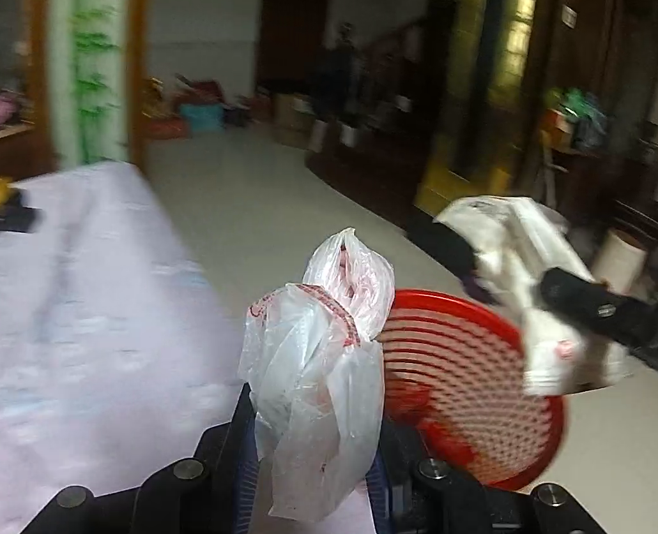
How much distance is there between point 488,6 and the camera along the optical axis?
1.420 meters

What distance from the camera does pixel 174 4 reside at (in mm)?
3283

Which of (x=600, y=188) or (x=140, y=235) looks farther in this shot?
(x=600, y=188)

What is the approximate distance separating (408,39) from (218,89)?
210.2 cm

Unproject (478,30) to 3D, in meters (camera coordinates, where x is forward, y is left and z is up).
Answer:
(1.516, -0.708, 1.120)

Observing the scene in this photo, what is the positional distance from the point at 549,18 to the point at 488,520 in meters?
2.037

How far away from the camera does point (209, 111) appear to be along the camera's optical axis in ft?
12.493

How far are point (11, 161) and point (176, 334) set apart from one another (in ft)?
2.602

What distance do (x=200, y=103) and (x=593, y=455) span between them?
433.1cm

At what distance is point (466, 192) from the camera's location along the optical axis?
1.867m

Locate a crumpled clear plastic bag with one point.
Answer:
(321, 378)

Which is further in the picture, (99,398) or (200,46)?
(200,46)

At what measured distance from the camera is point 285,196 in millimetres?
2593

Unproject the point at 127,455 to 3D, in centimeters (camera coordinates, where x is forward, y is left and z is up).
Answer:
(20.8, 12.9, -12.0)

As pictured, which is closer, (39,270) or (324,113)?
(39,270)

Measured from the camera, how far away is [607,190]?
2536 mm

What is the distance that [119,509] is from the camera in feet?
0.203

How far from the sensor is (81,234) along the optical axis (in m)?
0.438
